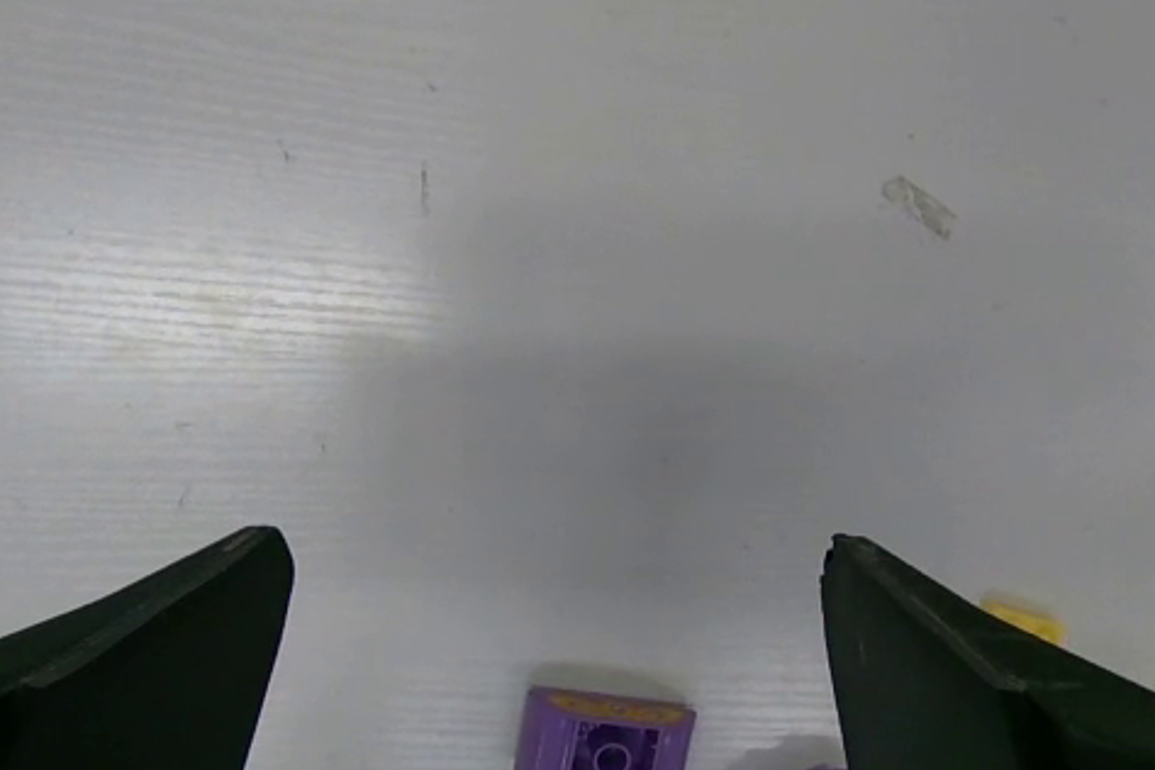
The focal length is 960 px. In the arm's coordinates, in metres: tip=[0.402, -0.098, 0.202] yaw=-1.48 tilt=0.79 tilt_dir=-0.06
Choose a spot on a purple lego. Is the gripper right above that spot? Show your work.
Purple lego: at (598, 749)
Going straight down, the gripper lands at: (485, 439)
Offset right in the image ≈ 0.039 m
Offset up in the image ≈ -0.107 m
Image right, in the arm's axes = (cos(yaw), sin(yaw)) = (cos(-1.48), sin(-1.48)) = (0.091, -0.996)
Image up, in the arm's axes = (-sin(yaw), cos(yaw)) = (0.996, 0.091)
Move = offset right × image right + offset up × image up = 0.039 × (0.091, -0.996) + (-0.107) × (0.996, 0.091) = (-0.103, -0.049) m
New position = tip + move = (0.402, -0.098) + (-0.103, -0.049) = (0.299, -0.147) m
Distance to move = √((-0.103)² + (-0.049)²) = 0.114 m
Lined up (within 0.02 m)? 0.114 ≥ 0.02, so no
